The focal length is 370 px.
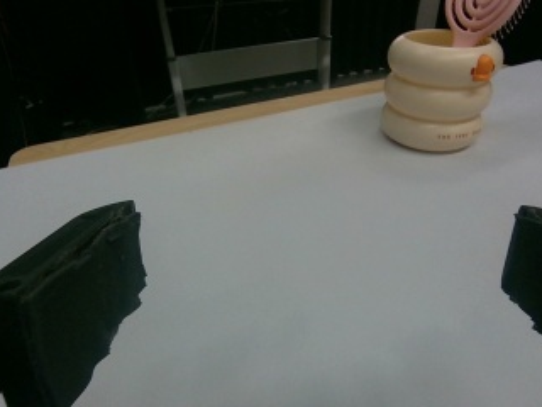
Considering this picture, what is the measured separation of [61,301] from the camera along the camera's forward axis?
0.062m

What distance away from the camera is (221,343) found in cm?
20.1

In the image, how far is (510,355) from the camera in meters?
0.183

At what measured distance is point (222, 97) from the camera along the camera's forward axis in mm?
2106

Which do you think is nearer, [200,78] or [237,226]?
[237,226]

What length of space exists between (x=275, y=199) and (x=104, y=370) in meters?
0.171

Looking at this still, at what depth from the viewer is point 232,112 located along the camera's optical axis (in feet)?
1.702

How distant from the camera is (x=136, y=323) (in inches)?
8.46

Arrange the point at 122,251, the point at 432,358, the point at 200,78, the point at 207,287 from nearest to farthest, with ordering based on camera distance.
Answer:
the point at 122,251
the point at 432,358
the point at 207,287
the point at 200,78

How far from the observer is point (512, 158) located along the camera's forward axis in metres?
0.343

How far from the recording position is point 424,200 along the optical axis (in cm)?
29.5

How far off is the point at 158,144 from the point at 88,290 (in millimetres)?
352

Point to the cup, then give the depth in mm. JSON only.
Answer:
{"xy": [439, 92], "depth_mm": 323}

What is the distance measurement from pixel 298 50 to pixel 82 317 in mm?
1899

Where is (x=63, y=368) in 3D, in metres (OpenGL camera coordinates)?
(-0.035, -0.028, -0.063)

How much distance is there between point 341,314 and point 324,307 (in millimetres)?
11

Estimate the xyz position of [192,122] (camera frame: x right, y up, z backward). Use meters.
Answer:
(-0.104, 0.108, -0.496)

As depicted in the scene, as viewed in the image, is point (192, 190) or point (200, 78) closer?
point (192, 190)
